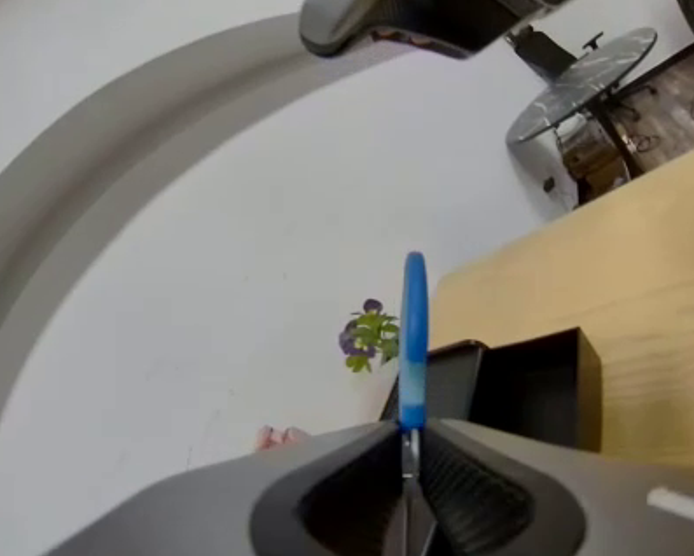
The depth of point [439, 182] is 740mm.
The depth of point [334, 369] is 474mm.
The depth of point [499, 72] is 1418mm.
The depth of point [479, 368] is 216mm.
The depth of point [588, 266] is 246mm.
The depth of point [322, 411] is 440mm.
